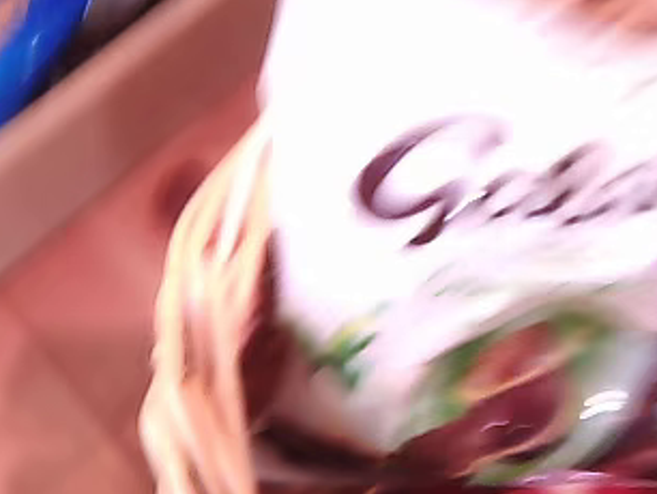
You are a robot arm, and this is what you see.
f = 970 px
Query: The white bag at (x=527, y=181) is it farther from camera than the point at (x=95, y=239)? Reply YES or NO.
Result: NO
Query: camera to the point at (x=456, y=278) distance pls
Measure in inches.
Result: About 7.9in
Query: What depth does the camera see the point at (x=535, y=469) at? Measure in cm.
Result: About 22.2cm
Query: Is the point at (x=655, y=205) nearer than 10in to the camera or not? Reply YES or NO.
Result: YES
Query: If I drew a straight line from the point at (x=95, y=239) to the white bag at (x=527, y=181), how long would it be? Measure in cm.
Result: About 16.5cm
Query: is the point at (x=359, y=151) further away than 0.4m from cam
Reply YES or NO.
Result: NO
